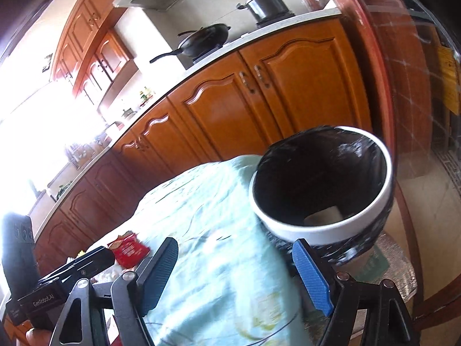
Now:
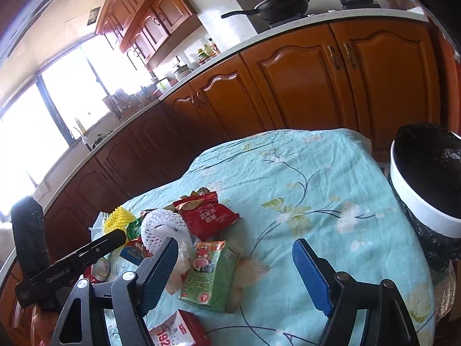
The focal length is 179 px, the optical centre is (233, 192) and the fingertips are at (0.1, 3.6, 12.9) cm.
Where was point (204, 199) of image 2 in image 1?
[123, 240]
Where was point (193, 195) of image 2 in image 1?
[119, 237]
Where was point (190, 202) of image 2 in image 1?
[114, 242]
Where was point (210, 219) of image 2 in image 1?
[130, 253]
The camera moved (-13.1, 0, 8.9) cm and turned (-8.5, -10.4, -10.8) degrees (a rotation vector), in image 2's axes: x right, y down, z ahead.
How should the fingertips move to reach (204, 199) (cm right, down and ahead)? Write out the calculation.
Same point in image 1: (123, 240)
Lens distortion: too large to triangulate
Estimated depth ≈ 25.6 cm
Right of the camera ≈ -4.3 cm
Down from the camera ≈ 1.1 cm
Offset = (right, down, depth) − fingertips = (-4.3, 1.1, 25.6) − (0.1, 3.6, 12.9) = (-4.4, -2.5, 12.7) cm
If I closed now, would that point be between the fingertips? no
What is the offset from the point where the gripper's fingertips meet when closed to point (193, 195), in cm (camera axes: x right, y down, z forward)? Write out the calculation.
Same point in image 1: (119, 237)
Lens distortion: too large to triangulate
Estimated depth ≈ 28.0 cm
Right of the camera ≈ -6.5 cm
Down from the camera ≈ 0.6 cm
Offset = (right, down, depth) − fingertips = (-6.5, 0.6, 28.0) − (0.1, 3.6, 12.9) = (-6.6, -3.0, 15.1) cm
If I closed now, would that point be between the fingertips? no
